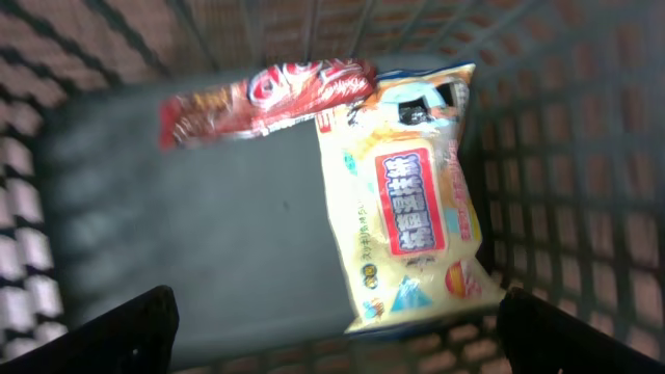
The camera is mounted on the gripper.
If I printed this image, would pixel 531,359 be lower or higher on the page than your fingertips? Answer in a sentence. Pixel 531,359 is lower in the image.
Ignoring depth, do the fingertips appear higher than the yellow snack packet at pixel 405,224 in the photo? No.
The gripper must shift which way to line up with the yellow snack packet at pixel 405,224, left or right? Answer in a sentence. Measured against the claw, the yellow snack packet at pixel 405,224 lies right.
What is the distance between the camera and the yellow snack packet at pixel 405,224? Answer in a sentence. The estimated depth of the yellow snack packet at pixel 405,224 from the camera is 26.4 cm.
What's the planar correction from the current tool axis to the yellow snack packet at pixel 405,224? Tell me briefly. You'd move 5.6 cm right and 7.0 cm down.
